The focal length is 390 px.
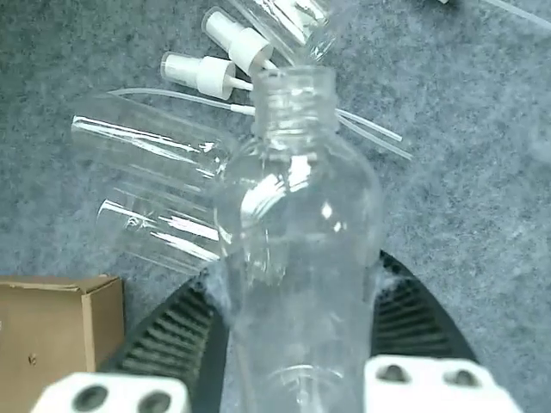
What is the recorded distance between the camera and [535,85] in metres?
0.228

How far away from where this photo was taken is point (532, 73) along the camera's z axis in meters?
0.228

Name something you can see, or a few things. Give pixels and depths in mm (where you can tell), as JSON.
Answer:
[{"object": "grey carpet", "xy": [481, 171], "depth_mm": 235}, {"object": "clear plastic bottle", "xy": [296, 199]}]

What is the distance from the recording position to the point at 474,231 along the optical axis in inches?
9.35

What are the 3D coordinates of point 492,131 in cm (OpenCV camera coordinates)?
(12.9, -4.4, 23.2)

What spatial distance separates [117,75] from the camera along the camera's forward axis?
0.251 metres

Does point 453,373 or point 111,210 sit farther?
point 111,210

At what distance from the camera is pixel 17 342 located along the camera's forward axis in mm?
269

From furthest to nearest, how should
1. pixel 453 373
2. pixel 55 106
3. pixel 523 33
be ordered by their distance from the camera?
pixel 55 106 > pixel 523 33 > pixel 453 373

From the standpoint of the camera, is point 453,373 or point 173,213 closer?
point 453,373

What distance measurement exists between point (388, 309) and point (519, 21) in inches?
8.41

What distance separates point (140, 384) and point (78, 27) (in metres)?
0.251

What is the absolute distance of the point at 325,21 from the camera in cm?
23.6

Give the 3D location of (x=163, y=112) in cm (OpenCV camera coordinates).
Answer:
(-7.2, -5.9, 25.0)

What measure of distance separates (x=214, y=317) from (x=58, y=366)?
0.224 m

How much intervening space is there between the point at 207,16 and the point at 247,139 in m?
0.080

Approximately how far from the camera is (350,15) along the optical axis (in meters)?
0.235

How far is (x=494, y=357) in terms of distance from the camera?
0.240m
